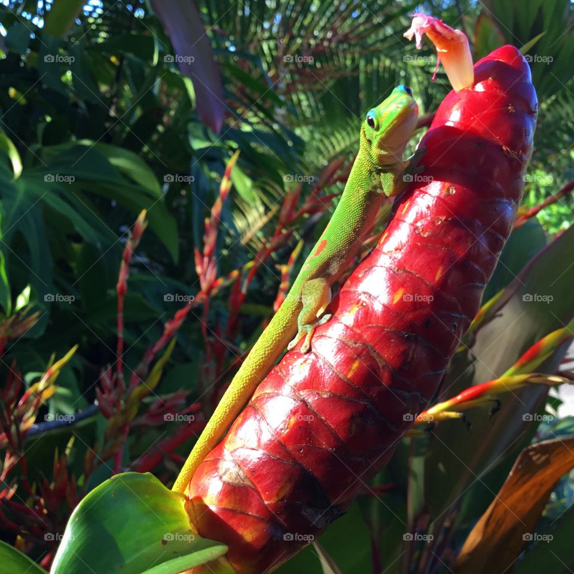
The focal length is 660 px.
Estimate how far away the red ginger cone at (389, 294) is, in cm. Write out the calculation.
Endpoints: (535, 102), (227, 562)
Physical size ≈ 13.4 cm
Apparent size = √((535 - 227)² + (562 - 102)²) = 554 px
Depth = focal length · physical size / apparent size = 660 · 13.4 / 554 = 16.0 cm
